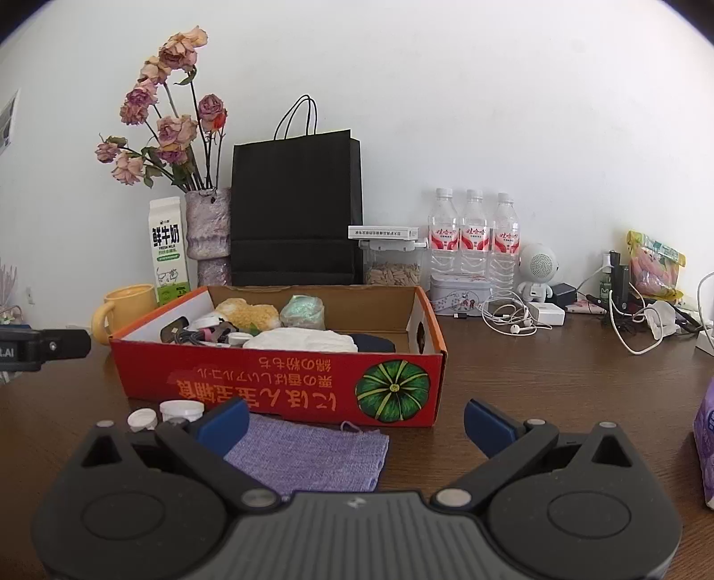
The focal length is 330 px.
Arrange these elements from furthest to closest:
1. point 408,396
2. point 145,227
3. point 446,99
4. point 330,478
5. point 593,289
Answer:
1. point 145,227
2. point 593,289
3. point 446,99
4. point 408,396
5. point 330,478

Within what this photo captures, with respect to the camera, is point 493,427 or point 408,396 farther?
point 408,396

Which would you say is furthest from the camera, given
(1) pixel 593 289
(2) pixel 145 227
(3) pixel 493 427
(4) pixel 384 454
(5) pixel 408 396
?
(2) pixel 145 227

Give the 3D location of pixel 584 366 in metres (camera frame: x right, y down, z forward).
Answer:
(0.301, 0.059, 0.363)

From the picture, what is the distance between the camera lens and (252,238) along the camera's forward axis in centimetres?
61.6

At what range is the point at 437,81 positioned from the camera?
0.547 meters

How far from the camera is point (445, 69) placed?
0.534m

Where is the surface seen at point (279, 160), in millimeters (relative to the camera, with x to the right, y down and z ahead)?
(-148, -307, 564)

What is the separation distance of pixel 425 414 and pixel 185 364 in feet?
0.700

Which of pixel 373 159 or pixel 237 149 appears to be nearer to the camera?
pixel 237 149

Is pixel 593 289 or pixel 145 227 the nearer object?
pixel 593 289

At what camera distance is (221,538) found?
4.3cm

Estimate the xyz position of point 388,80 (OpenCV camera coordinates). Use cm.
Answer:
(6.4, -51.3, 56.5)

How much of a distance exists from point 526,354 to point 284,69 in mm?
759

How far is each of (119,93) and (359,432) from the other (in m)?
1.172

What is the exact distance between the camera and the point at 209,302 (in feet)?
1.580

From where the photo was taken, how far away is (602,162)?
52.7 cm

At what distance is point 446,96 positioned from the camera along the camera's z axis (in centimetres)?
55.6

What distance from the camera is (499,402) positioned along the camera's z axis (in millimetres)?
305

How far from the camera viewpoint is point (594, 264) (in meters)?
0.604

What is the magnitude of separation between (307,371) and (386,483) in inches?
4.16

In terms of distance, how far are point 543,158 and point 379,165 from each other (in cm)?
35.7

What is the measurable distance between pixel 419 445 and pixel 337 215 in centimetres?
43.7
